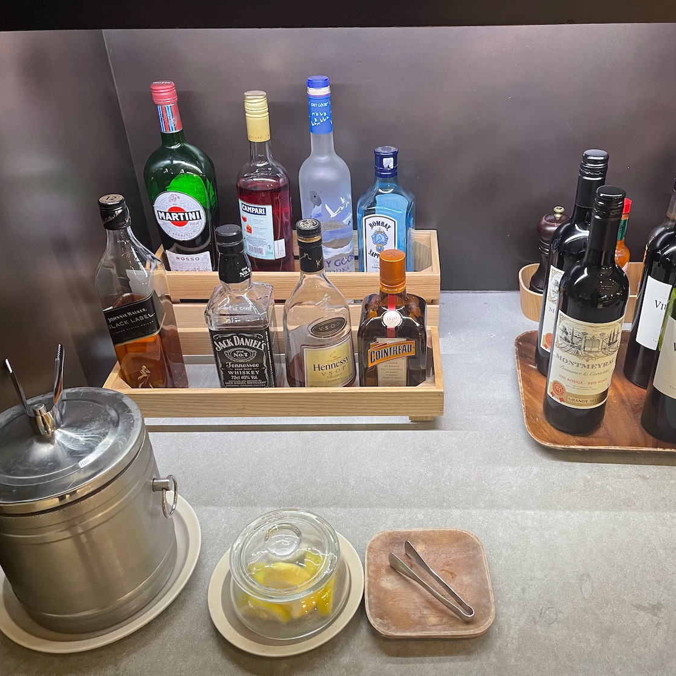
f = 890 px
Q1. How long is the wooden bottle crate at (x=293, y=398) physically? Reply in plain English.
A1. It measures roughly 38.1 centimetres.

Q2. If I'm looking through this camera, how far away is the wooden bottle crate at (x=293, y=398)? Reply in plain English.
A2. About 100.8 centimetres.

Q3. For the white saucer at (x=95, y=639) and the wooden serving tray at (x=615, y=416), whose distance to the camera is larger? Reply in plain English.
A3. That's the wooden serving tray.

